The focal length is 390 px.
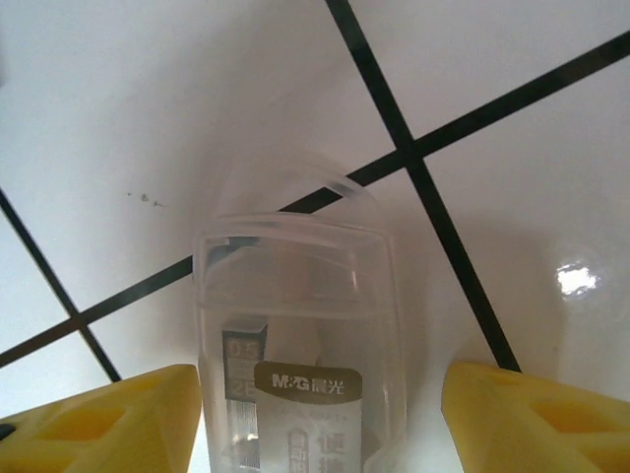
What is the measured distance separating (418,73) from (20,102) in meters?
0.10

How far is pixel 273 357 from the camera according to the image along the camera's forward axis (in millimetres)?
84

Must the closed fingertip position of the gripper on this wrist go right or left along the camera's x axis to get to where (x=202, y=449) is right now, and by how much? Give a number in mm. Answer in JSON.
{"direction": "left", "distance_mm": 34}

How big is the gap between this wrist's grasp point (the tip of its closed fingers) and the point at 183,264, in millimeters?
45

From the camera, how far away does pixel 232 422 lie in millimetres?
89

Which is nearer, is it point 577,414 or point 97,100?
point 577,414

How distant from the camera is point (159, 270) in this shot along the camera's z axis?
99 mm

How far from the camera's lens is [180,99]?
8.7cm

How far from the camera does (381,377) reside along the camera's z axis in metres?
0.08

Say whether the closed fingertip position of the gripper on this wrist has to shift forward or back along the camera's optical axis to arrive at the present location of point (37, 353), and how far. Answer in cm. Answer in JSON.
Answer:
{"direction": "forward", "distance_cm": 2.2}

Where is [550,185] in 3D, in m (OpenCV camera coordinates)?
(0.047, -0.011, 0.076)

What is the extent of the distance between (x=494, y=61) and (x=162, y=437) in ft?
0.31

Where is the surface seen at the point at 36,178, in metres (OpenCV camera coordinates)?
(-0.072, -0.016, 0.100)

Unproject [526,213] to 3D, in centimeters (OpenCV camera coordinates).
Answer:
(4.3, -0.6, 7.8)

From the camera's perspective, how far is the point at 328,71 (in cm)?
7.9

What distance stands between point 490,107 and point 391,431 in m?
0.07

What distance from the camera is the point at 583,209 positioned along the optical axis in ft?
0.25

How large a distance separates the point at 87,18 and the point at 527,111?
9.6 cm

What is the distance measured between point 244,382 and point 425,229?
0.171 ft

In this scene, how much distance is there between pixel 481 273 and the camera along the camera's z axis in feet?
0.27

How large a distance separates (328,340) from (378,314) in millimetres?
12

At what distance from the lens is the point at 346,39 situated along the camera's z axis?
0.253ft

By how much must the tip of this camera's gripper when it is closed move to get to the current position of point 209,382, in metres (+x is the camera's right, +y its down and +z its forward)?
(-0.028, 0.000, 0.001)
